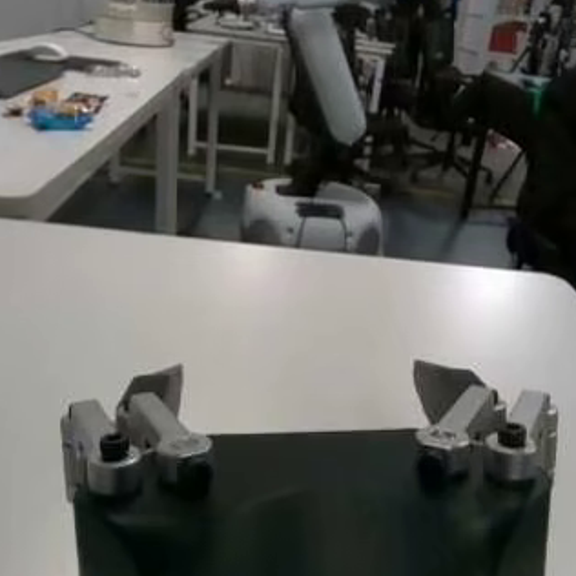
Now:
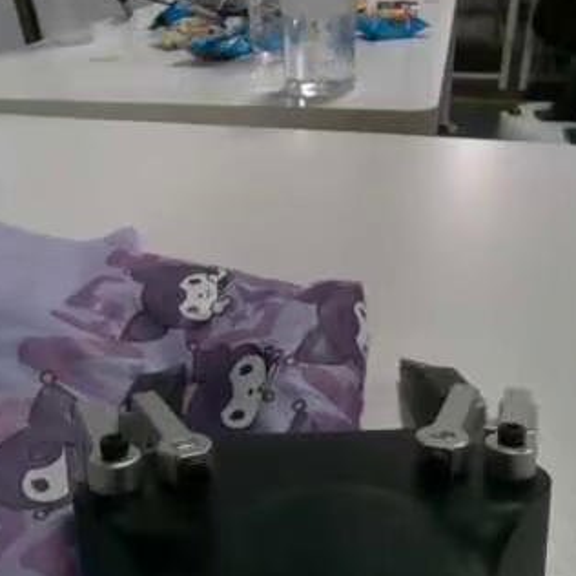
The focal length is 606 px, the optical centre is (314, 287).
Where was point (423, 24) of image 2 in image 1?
[88, 119]
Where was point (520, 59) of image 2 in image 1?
[284, 138]
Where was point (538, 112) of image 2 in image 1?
[279, 187]
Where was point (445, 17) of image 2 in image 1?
[123, 112]
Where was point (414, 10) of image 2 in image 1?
[101, 104]
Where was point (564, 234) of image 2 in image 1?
[35, 292]
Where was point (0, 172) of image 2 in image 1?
out of view
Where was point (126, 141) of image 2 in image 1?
out of view
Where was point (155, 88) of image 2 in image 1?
out of view
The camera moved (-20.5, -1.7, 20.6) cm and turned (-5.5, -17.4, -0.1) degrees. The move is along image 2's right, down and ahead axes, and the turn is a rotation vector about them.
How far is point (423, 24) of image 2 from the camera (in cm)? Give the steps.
Same point in image 1: (88, 119)
Lens distortion: small
With the camera's turn undone = (88, 119) rotated by (5.5, 17.4, 0.1) degrees = (278, 67)
Shift in x = 278 - 423 = -145 px
Pixels from centre = 278 - 314 = -36 px
Depth = (focal length * move right - pixels from centre * move ahead) / shift = (606 * (-20.5) - (-36) * 20.6) / (-145) = (-12423 - (-741.6)) / (-145) = -11681.4 / (-145) = 80.6 cm
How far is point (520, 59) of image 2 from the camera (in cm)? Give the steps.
Same point in image 1: (284, 138)
Lens distortion: small
With the camera's turn undone = (284, 138) rotated by (5.5, 17.4, 0.1) degrees = (474, 68)
Shift in x = 474 - 520 = -46 px
Pixels from centre = 474 - 314 = 160 px
Depth = (focal length * move right - pixels from centre * move ahead) / shift = (606 * (-20.5) - 160 * 20.6) / (-46) = (-12423 - 3296) / (-46) = -15719 / (-46) = 341.7 cm
